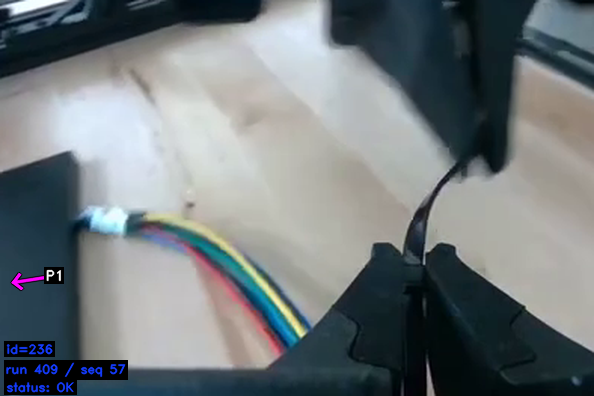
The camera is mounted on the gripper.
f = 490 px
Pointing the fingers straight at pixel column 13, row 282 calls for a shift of 16.1 cm left and 5.4 cm down.
